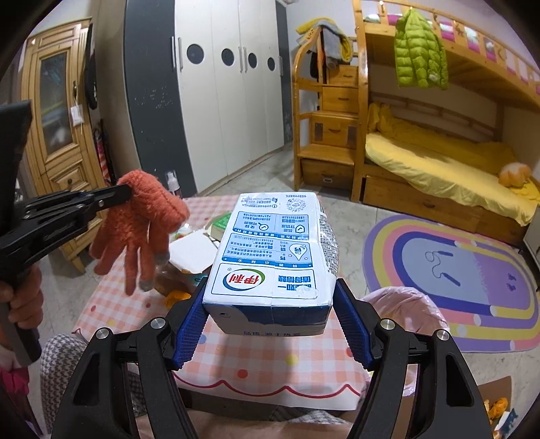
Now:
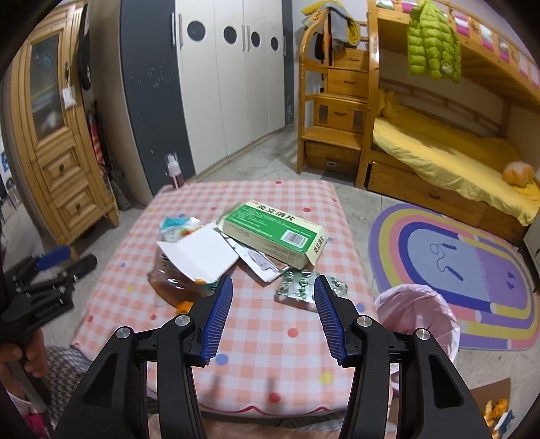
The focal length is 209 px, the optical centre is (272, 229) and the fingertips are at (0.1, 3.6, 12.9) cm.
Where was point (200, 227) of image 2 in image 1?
[192, 232]
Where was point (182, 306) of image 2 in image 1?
[171, 294]
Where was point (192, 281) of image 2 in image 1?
[179, 271]
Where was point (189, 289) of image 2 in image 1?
[177, 280]
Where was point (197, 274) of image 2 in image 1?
[184, 267]
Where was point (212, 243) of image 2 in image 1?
[200, 245]
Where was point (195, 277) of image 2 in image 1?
[182, 268]
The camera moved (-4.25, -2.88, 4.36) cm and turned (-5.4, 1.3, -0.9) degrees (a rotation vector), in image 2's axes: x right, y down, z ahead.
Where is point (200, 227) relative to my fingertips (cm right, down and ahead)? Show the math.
Same point in image 1: (192, 232)
Lens distortion: small
With the camera's turn undone = (192, 232) rotated by (5.4, -1.3, 0.9) degrees = (186, 211)
Disparity in y = 211 - 227 = -16 px
Pixels from centre = 211 - 229 = -18 px
Depth = (focal length × move down - pixels from centre × move ahead) / disparity = (209 × (-2.88) - (-18) × 4.36) / (-16) = (-601.92 - (-78.48)) / (-16) = -523.44 / (-16) = 32.7 cm
Right of the camera ≈ -11.8 cm
Down from the camera ≈ -0.3 cm
Offset = (right, down, depth) - fingertips = (-11.8, -0.3, 32.7) - (0.1, 3.6, 12.9) = (-11.9, -3.9, 19.8) cm
If I closed now, would that point be between the fingertips? no
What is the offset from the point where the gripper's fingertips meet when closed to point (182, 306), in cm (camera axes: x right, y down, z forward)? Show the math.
Same point in image 1: (171, 294)
Lens distortion: noticeable, but triangulation still works here
With the camera's turn undone = (171, 294) rotated by (5.4, -1.3, 0.9) degrees = (167, 272)
Disparity in y = 272 - 306 = -34 px
Pixels from centre = 272 - 229 = 43 px
Depth = (focal length × move down - pixels from centre × move ahead) / disparity = (209 × (-2.88) - 43 × 4.36) / (-34) = (-601.92 - 187.48) / (-34) = -789.4 / (-34) = 23.2 cm
Right of the camera ≈ -11.3 cm
Down from the camera ≈ 9.6 cm
Offset = (right, down, depth) - fingertips = (-11.3, 9.6, 23.2) - (0.1, 3.6, 12.9) = (-11.4, 6.0, 10.3) cm
If I closed now, would that point be between the fingertips? no
